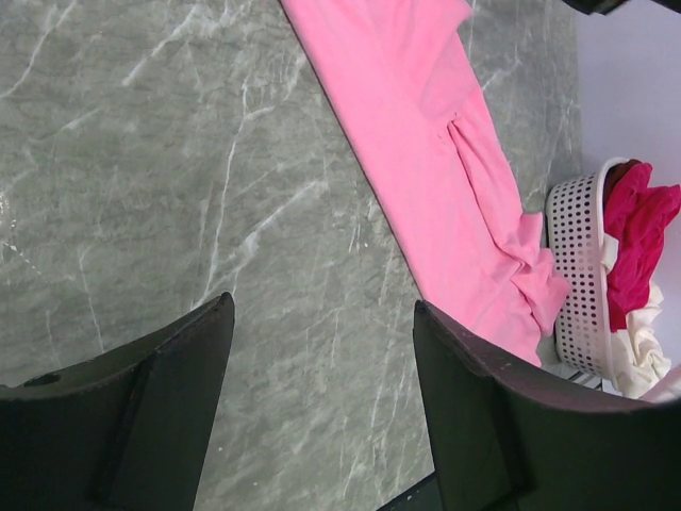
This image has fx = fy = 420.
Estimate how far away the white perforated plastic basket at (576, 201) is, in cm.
64.6
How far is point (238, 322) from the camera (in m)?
0.305
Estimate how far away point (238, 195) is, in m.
0.306
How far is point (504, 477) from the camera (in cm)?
6.9
